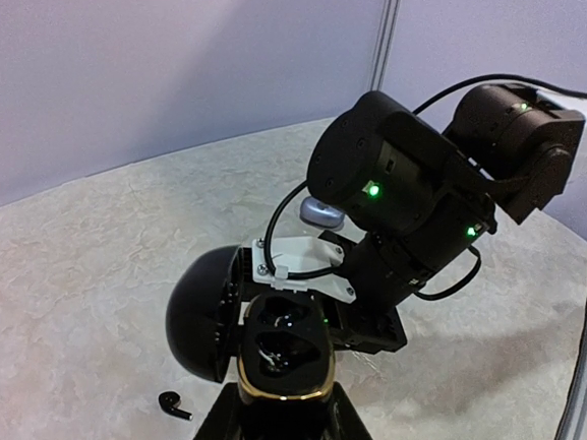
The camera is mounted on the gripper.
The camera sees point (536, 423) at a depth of 260 mm.
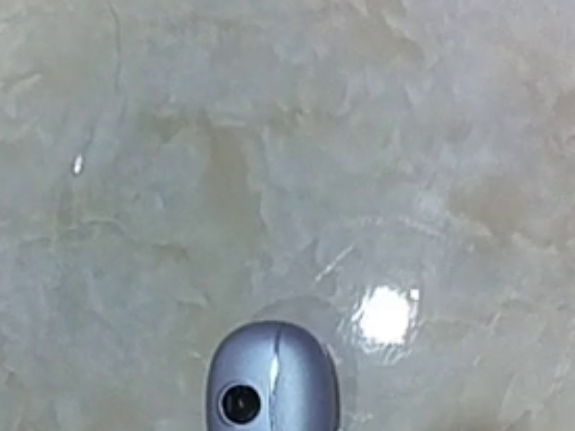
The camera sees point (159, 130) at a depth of 316 mm.
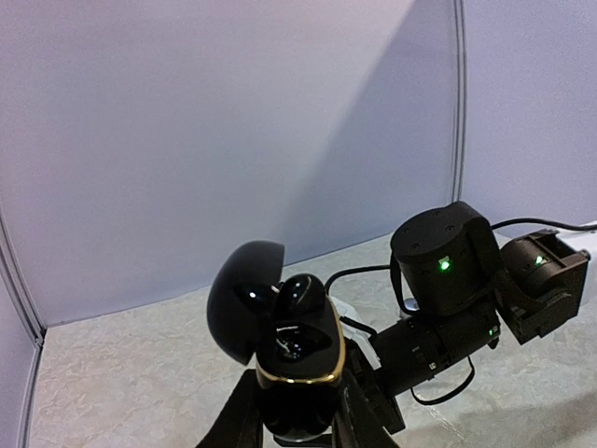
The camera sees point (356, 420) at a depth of 64 mm.
